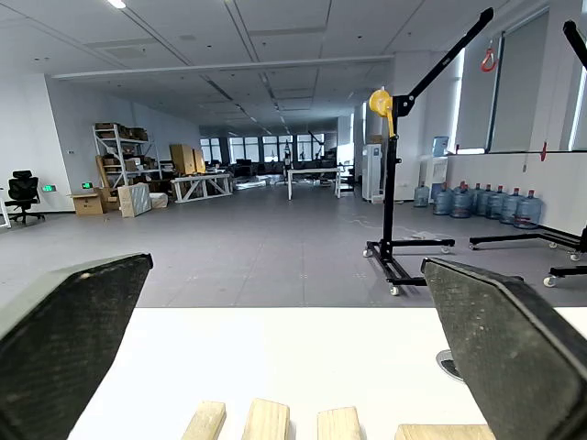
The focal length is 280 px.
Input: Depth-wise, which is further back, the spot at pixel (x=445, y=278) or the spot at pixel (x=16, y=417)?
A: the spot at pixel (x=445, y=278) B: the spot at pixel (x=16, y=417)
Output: A
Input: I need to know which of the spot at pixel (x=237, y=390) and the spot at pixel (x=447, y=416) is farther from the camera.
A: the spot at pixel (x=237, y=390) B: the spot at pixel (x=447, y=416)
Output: A
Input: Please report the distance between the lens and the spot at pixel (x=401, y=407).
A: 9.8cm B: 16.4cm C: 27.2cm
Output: C
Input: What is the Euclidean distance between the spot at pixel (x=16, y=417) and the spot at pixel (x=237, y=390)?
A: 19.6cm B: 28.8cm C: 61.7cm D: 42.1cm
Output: B
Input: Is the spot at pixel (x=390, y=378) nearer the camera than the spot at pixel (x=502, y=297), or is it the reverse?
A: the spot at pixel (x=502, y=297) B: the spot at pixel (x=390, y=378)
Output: A
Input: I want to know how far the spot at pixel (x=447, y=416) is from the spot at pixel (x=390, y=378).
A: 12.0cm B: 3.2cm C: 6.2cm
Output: C
